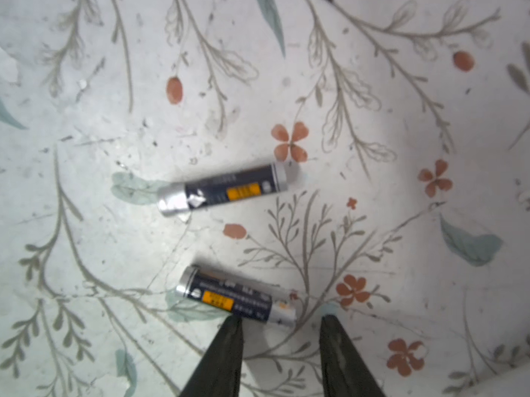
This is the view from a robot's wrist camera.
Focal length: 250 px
Q1. Measure the battery located at column 211, row 286 for me, longest side. Use a full sentence.
A1. The true length of the battery located at column 211, row 286, not its pixel size, is 4.5 cm.

Q2. Find the depth of the battery located at column 211, row 286. Use a full sentence.
A2. The battery located at column 211, row 286 appears at a camera distance of 8.9 cm.

